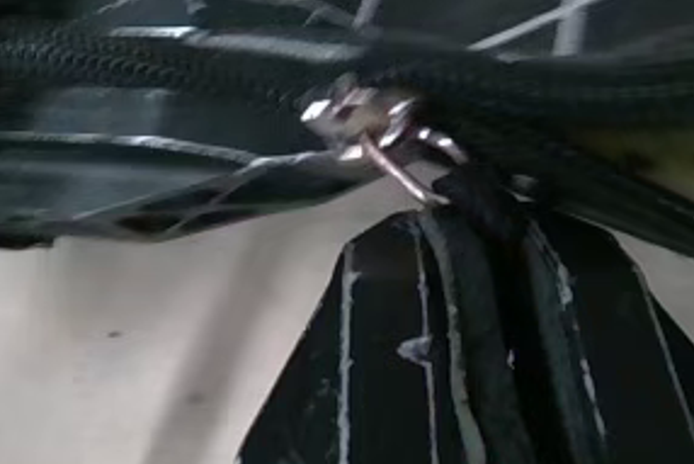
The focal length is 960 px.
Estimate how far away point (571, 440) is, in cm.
6.3
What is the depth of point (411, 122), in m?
0.09
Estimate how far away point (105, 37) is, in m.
0.11
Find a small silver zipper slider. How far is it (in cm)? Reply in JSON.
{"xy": [370, 125], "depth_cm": 8.7}
